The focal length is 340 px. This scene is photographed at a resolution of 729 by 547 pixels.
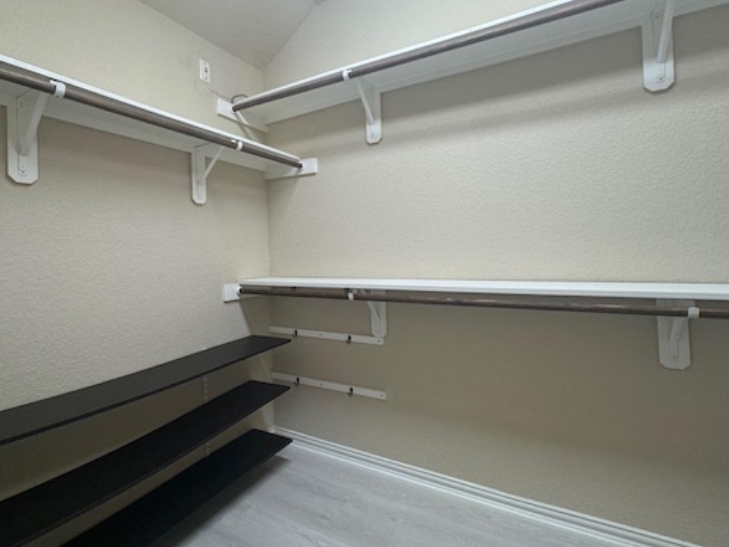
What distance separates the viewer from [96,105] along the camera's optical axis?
35.4 inches

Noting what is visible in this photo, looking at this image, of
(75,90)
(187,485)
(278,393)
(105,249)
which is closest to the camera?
(75,90)

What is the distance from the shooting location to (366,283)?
1.40m

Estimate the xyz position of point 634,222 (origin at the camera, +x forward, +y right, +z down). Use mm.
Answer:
(1260, 887, -179)

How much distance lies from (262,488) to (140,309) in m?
0.92

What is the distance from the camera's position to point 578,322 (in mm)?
1352

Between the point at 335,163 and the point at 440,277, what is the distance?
75 centimetres

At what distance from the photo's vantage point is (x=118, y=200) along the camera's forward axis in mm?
1181

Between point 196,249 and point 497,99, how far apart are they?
142cm

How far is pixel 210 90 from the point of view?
155cm

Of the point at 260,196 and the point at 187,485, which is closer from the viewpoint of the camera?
the point at 187,485

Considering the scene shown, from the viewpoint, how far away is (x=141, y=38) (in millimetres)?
1244

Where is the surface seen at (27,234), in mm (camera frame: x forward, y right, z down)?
(942, -1047, -121)

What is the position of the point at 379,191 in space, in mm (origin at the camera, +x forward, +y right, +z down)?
(1612, 58, -390)

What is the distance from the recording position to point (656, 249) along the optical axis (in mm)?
1245

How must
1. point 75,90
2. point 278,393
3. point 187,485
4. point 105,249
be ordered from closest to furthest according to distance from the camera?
point 75,90
point 105,249
point 187,485
point 278,393

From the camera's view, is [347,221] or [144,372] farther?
[347,221]

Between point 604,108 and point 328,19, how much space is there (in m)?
1.31

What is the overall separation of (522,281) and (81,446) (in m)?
1.67

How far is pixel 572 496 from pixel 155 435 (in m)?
1.57

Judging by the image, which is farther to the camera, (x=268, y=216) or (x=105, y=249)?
(x=268, y=216)

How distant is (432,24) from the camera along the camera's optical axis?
4.81 ft

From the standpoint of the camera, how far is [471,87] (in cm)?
142
